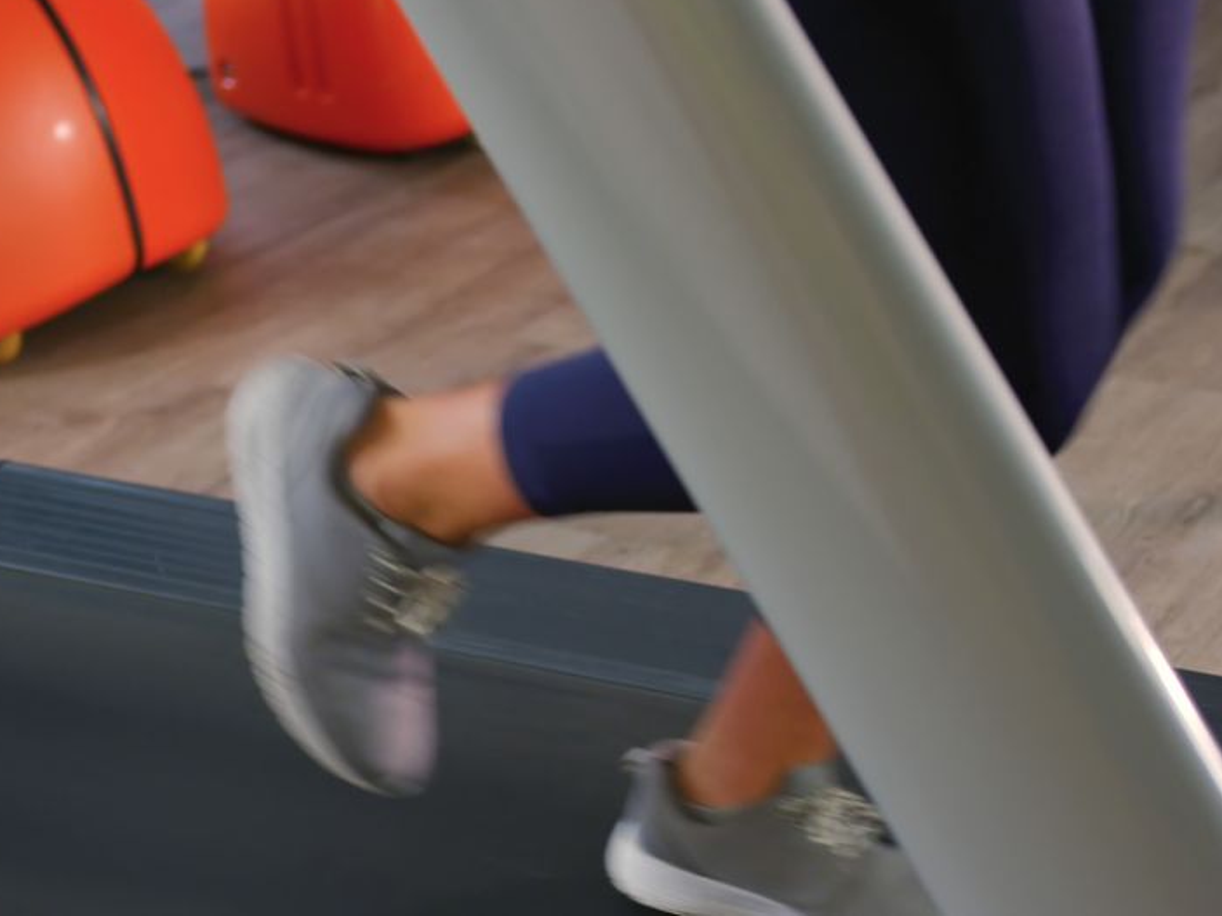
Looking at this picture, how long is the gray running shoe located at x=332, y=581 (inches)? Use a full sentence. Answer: Taking its longest dimension, the gray running shoe located at x=332, y=581 measures about 10.0 inches.
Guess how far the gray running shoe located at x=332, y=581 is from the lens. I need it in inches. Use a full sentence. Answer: The gray running shoe located at x=332, y=581 is at a depth of 75.4 inches.
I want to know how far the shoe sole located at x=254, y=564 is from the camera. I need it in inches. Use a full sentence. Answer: Relative to the camera, the shoe sole located at x=254, y=564 sits at a depth of 75.5 inches.
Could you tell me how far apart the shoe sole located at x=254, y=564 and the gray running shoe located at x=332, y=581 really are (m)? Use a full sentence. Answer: Measured in 3D, the distance from the shoe sole located at x=254, y=564 to the gray running shoe located at x=332, y=581 is 0.046 metres.
